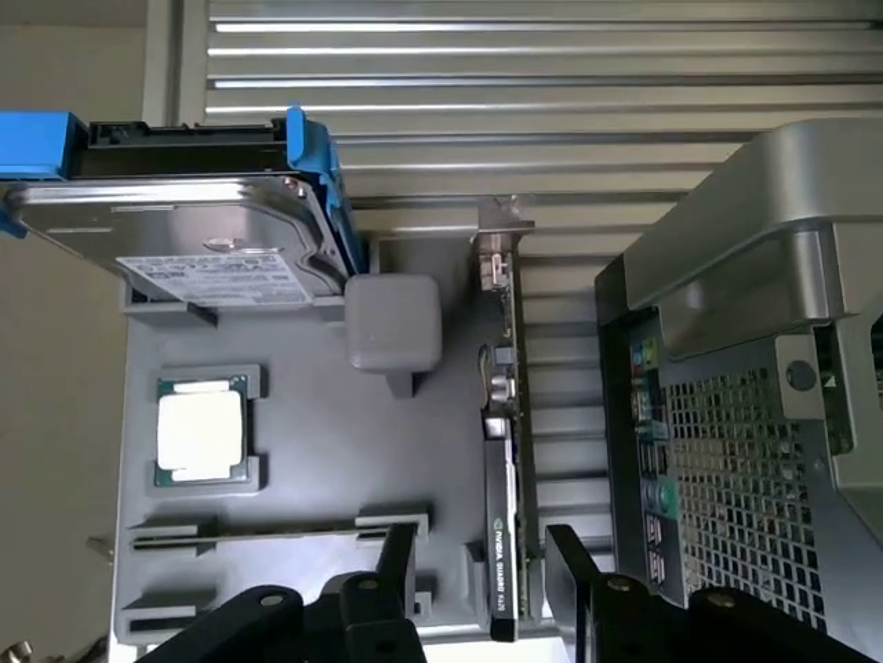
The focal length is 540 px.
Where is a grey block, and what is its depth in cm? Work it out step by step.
Location: (395, 325)
Endpoints: (393, 274), (393, 372)
Apparent size = 372 − 274 = 98 px
True size ≈ 2.9 cm
Distance = focal length × true size ÷ apparent size = 540 × 2.9 ÷ 98 = 16.0 cm
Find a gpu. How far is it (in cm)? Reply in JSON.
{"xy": [502, 456], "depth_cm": 21.8}
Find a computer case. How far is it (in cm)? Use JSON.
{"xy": [744, 416], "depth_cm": 19.1}
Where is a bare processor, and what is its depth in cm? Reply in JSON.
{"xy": [202, 430], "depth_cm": 27.2}
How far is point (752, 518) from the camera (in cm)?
18.6
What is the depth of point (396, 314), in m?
0.160
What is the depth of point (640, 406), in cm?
27.5
